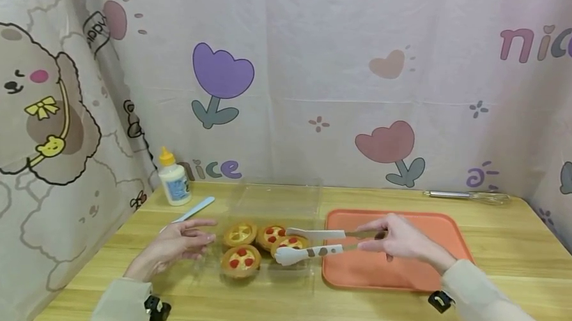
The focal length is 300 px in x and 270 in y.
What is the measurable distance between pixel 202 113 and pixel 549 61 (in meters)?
0.788

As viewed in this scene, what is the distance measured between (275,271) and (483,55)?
2.186ft

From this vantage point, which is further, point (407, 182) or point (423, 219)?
point (407, 182)

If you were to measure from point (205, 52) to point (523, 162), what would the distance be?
2.704 ft

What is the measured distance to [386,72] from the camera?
0.612 m

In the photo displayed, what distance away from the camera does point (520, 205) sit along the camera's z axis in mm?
701

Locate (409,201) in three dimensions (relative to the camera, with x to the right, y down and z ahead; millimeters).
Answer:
(322, 119, 751)

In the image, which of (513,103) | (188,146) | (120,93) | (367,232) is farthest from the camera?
(188,146)

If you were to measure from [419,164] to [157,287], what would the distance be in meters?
0.654

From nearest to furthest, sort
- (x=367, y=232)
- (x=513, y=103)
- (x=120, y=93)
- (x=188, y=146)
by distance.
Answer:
(x=367, y=232) < (x=513, y=103) < (x=120, y=93) < (x=188, y=146)

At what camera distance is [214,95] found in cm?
71.2

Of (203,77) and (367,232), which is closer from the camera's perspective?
(367,232)

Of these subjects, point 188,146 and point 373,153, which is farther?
point 188,146

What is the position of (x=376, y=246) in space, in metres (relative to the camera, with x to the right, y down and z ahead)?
(0.153, 0.163, 0.499)

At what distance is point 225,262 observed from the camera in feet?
1.958

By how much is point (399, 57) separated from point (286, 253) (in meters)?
0.491

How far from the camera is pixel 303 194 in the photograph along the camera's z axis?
798 mm

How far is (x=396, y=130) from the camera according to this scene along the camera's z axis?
70.2 centimetres

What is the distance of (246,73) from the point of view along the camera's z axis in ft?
2.182

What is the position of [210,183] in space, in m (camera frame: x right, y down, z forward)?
(-0.209, 0.068, 0.875)

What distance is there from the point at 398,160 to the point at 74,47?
740 millimetres

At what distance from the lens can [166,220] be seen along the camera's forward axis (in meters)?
0.764

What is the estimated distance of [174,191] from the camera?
0.774 meters
